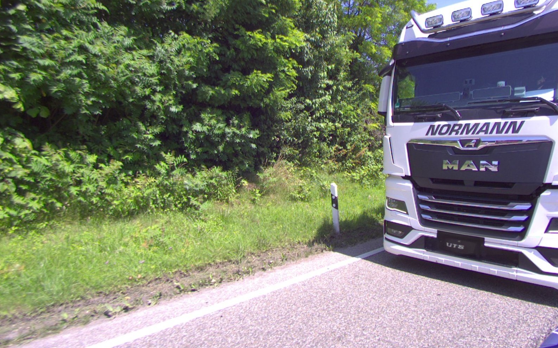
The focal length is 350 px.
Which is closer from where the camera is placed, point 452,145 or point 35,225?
point 452,145

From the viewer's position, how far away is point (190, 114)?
8.26 m

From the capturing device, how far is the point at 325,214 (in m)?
8.39

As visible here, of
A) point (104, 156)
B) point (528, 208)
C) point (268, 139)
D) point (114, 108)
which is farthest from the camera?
point (268, 139)

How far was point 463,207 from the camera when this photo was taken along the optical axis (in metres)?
4.40

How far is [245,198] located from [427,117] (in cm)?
517

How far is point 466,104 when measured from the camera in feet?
14.3

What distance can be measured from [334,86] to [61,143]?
28.7 feet

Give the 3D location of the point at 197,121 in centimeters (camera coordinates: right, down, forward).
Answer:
(-194, -119, 825)

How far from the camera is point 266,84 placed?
26.2ft

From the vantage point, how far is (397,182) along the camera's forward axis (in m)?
5.02

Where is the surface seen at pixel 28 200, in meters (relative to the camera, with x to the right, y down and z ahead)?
(-4.09, 0.41, 5.77)

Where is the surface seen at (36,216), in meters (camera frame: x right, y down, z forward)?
(-3.94, 0.66, 5.75)

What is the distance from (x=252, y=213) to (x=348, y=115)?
611cm

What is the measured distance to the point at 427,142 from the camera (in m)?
4.78

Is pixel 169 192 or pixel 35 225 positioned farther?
pixel 169 192

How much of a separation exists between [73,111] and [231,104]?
157 inches

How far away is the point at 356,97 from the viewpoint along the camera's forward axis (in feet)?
43.2

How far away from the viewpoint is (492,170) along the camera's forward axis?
4.10 m

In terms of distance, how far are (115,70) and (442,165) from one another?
18.3 ft

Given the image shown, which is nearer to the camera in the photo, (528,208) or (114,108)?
(528,208)

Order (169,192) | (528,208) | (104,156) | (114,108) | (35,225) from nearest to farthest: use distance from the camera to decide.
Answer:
1. (528,208)
2. (35,225)
3. (104,156)
4. (169,192)
5. (114,108)

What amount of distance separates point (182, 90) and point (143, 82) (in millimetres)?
816
